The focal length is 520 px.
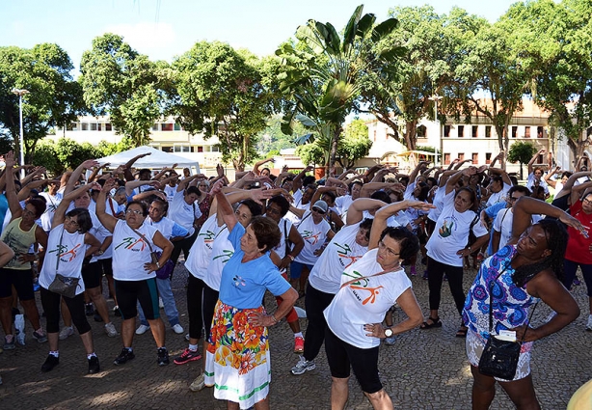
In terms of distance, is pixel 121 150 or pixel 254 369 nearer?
pixel 254 369

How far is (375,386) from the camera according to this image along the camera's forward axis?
12.0ft

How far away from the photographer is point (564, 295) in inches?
127

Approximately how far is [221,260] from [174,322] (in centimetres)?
229

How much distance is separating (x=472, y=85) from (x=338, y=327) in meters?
34.7

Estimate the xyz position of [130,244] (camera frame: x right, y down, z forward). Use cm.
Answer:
(-166, 40, 527)

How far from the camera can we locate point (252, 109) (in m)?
30.6

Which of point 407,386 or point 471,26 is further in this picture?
point 471,26

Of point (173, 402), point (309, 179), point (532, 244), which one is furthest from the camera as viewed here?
point (309, 179)

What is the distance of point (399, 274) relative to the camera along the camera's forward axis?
358 centimetres

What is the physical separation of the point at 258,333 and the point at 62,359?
121 inches

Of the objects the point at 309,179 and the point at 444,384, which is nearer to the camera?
the point at 444,384

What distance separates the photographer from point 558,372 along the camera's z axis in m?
5.22

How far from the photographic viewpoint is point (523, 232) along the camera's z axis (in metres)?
3.69

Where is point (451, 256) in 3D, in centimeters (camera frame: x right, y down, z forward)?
(185, 61, 625)

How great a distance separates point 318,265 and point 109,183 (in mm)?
2663

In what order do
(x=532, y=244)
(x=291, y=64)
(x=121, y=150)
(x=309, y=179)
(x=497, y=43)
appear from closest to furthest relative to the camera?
(x=532, y=244)
(x=309, y=179)
(x=291, y=64)
(x=497, y=43)
(x=121, y=150)

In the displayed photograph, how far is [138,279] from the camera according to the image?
525 cm

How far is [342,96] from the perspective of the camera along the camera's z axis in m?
17.8

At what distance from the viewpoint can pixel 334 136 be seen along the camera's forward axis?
1933 cm

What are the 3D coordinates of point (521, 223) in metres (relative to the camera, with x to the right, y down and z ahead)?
(1.68, 0.14, 3.91)

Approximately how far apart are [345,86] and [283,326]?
12.3 meters

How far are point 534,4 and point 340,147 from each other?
17683mm
